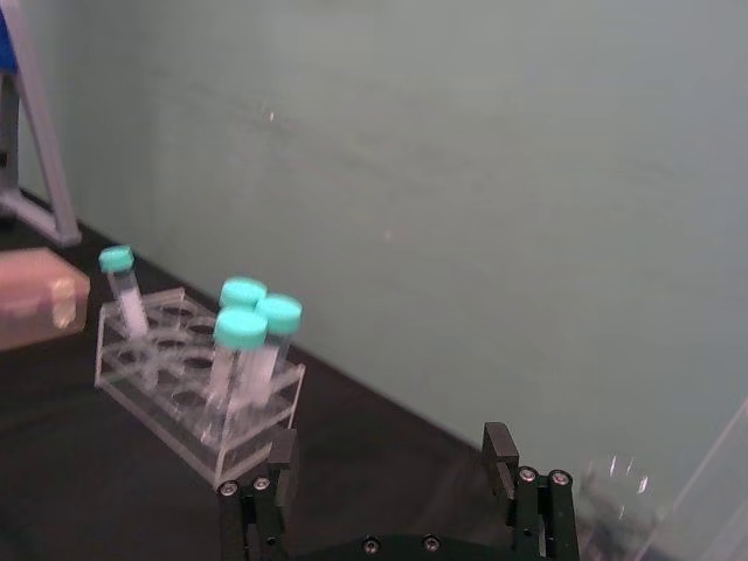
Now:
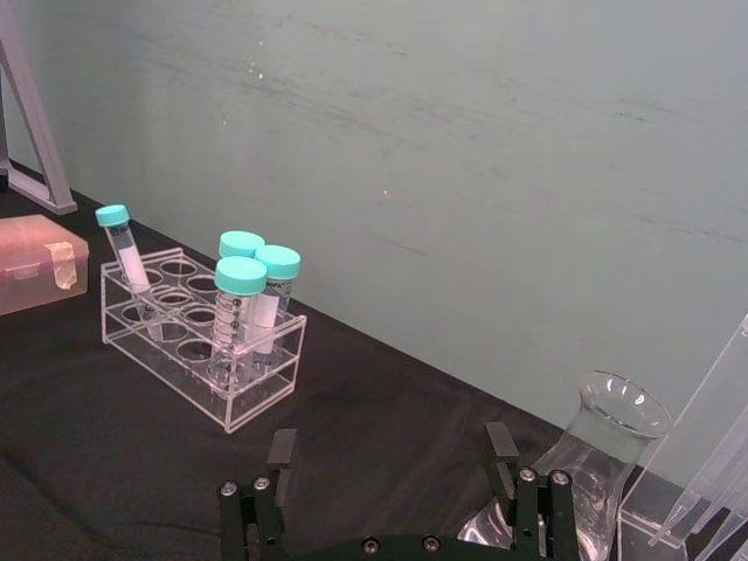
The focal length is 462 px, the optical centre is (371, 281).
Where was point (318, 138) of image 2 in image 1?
[325, 179]
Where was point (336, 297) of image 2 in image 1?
[335, 337]
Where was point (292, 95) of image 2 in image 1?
[302, 137]
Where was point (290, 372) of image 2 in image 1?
[285, 422]
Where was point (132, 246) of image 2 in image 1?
[134, 288]
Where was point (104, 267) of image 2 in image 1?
[104, 309]
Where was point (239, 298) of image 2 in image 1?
[237, 352]
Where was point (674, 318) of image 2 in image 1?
[677, 377]
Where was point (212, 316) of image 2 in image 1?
[209, 363]
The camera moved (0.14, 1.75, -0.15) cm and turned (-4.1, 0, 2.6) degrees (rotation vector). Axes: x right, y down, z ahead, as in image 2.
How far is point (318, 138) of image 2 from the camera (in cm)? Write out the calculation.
Match in image 1: (325, 179)
Lens distortion: small
Corrected for the turn = (325, 179) rotated by (4.1, 0, -2.6) degrees = (319, 146)
Parallax in y = 146 - 138 = 8 px, too small to triangulate
Depth ≈ 88.2 cm
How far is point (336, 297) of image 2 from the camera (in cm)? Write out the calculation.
Match in image 1: (335, 337)
Lens distortion: small
Corrected for the turn = (335, 337) rotated by (4.1, 0, -2.6) degrees = (337, 305)
Parallax in y = 305 - 297 = 8 px, too small to triangulate
Depth ≈ 98.2 cm
